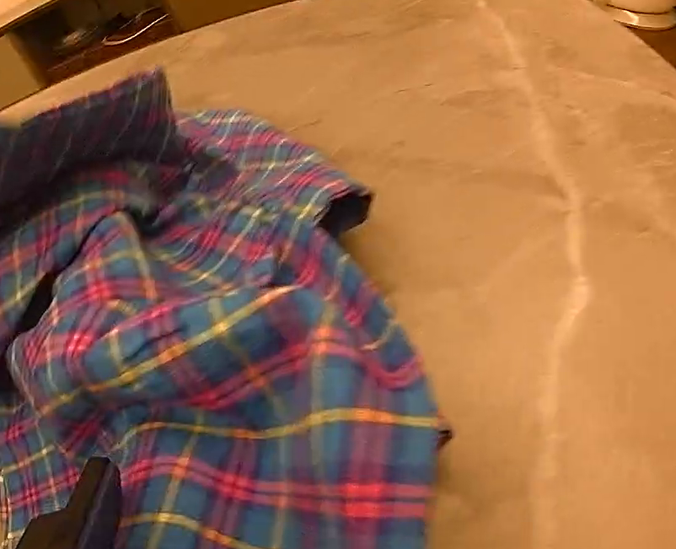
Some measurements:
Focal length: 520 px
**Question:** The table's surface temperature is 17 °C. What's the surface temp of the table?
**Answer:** 17 °C

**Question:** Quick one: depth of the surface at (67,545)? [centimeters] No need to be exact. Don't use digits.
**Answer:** seven centimetres

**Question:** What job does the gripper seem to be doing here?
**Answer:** Handling or folding a garment

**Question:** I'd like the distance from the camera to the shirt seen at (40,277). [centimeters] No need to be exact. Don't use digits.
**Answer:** sixteen centimetres

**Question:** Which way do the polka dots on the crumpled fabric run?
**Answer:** The fabric has no polka dots; it's plaid.

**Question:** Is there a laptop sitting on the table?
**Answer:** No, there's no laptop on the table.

